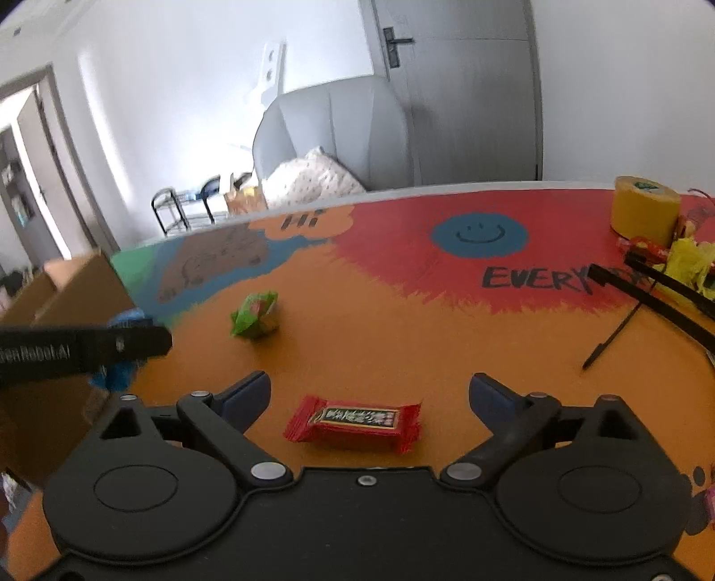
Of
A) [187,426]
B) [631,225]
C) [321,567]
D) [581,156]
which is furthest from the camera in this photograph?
[581,156]

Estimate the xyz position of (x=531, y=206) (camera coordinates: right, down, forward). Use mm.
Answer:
(182, -98, 329)

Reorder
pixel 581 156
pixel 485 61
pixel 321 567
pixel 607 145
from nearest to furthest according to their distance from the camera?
pixel 321 567
pixel 607 145
pixel 581 156
pixel 485 61

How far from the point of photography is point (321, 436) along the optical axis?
0.161 m

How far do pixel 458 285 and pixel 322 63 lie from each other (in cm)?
172.4

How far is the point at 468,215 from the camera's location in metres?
0.336

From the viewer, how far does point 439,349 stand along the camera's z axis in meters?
0.204

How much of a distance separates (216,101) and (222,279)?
188.0cm

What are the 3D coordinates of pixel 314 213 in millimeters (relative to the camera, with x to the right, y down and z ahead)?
(-67, -104, 415)

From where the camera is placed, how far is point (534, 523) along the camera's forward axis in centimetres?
3.9

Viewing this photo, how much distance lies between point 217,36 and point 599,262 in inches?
83.31

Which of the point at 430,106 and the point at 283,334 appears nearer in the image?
the point at 283,334

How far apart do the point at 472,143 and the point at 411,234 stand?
1.579 metres

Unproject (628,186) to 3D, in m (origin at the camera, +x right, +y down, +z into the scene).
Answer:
(0.252, -0.105, 0.236)

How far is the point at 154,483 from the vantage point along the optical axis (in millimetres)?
45

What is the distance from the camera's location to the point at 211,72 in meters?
1.488

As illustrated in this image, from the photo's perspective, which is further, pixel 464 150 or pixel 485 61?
pixel 464 150

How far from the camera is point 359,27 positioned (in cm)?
129.0

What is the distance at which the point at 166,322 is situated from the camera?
28.9 centimetres

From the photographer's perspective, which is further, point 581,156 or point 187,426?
point 581,156

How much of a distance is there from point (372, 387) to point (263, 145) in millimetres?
891

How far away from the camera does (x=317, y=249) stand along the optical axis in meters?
0.336

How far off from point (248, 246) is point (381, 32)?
1.568 meters
